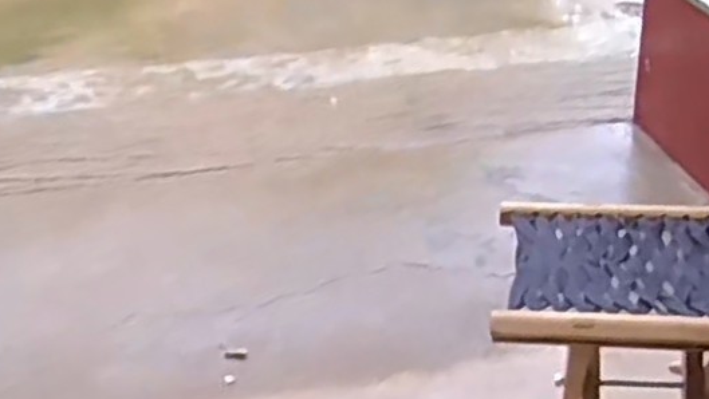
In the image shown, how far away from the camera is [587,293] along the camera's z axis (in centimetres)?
88.3

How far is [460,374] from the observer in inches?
50.80

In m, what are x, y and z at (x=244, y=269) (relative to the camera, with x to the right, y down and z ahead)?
(-0.177, 0.116, 1.542)

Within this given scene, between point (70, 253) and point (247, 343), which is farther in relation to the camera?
point (70, 253)

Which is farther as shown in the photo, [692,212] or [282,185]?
[282,185]

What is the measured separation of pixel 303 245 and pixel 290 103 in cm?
100.9

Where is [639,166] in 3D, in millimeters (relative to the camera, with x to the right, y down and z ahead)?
(591, -68, 1830)

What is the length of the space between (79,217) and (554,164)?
91.1 cm

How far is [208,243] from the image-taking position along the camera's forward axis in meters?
1.618

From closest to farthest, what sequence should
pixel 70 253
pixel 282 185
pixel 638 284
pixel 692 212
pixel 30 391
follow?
pixel 638 284 → pixel 692 212 → pixel 30 391 → pixel 70 253 → pixel 282 185

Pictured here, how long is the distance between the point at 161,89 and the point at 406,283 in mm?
1559

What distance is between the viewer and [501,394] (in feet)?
4.077

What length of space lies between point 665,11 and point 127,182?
1.131m

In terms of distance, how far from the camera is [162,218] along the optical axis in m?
1.711

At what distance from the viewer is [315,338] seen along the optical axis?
1.393m

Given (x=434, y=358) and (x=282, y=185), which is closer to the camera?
(x=434, y=358)

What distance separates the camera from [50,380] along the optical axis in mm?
1329

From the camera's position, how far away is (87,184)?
6.310 feet

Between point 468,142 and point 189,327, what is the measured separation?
30.69 inches

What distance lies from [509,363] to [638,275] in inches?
16.37

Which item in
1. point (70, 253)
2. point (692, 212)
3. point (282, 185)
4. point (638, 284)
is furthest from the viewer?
point (282, 185)

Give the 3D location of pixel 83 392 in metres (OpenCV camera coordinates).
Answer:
(-0.364, 0.264, 1.308)

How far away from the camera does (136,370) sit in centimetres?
134.6
